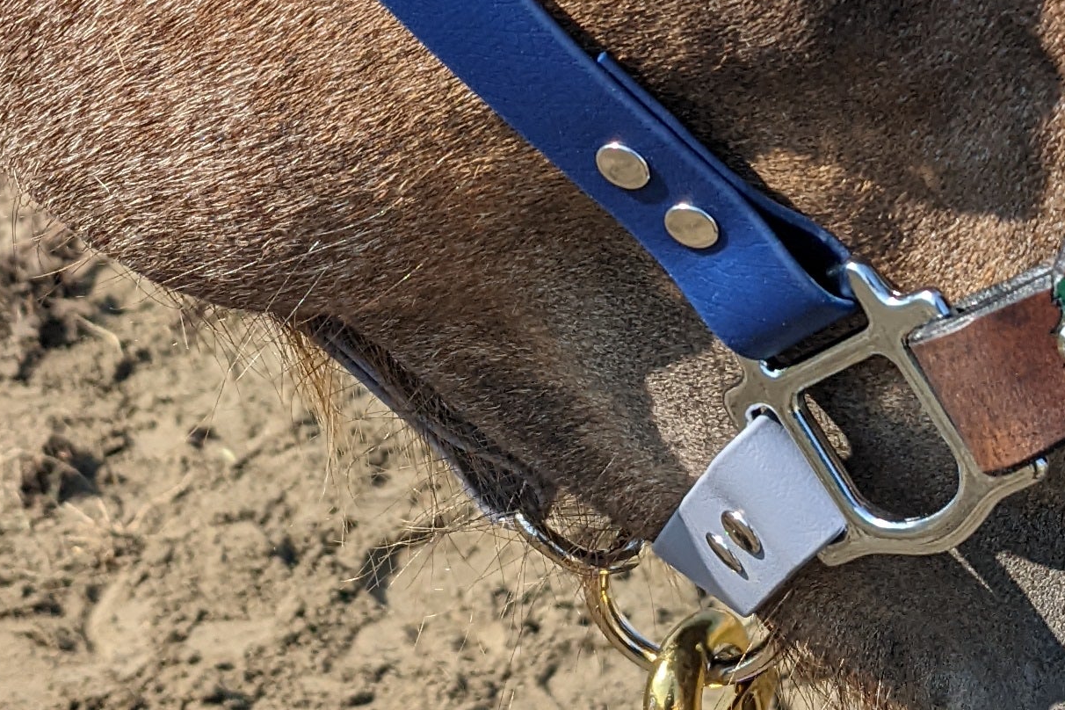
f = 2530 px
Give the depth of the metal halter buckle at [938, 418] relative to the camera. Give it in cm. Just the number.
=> 46.8
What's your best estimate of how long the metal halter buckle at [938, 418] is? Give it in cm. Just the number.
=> 5.7
